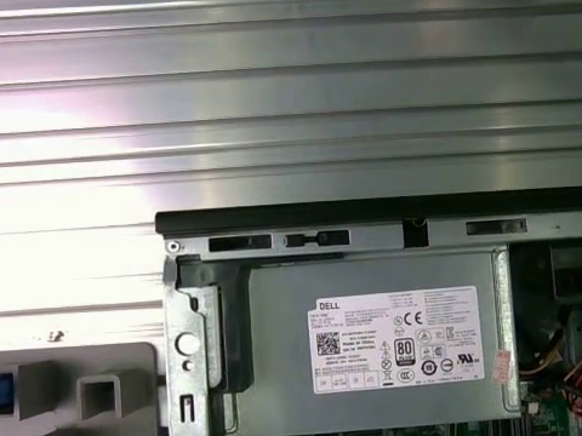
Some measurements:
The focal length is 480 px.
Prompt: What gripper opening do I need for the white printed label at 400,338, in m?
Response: About 0.042 meters, judging by the image.

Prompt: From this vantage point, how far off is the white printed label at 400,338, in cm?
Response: That's 21.6 centimeters.

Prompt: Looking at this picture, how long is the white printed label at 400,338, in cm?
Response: It's 7.7 centimeters long.

